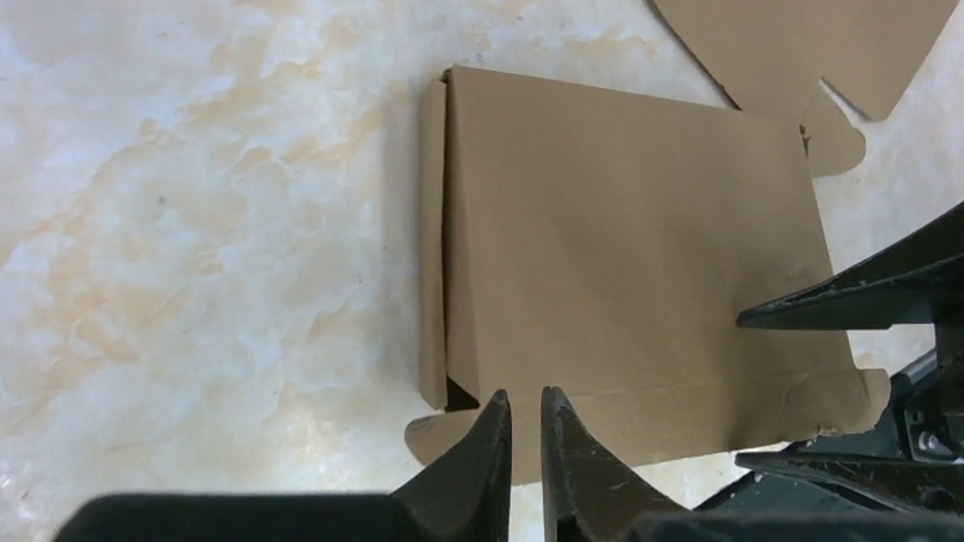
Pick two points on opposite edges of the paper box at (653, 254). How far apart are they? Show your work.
Physical size ≈ 16.1 cm
Opposite edges: (652, 98), (655, 461)
Size in the image = √((655 − 652)² + (461 − 98)²) = 363 px
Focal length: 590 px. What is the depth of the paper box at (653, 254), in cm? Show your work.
Distance = focal length × physical size / size in the image = 590 × 16.1 / 363 = 26.2 cm
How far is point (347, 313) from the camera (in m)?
0.247
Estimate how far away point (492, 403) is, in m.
0.136
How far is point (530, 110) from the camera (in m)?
0.241
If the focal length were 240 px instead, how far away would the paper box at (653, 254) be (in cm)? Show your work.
Distance = focal length × physical size / size in the image = 240 × 16.1 / 363 = 10.6 cm
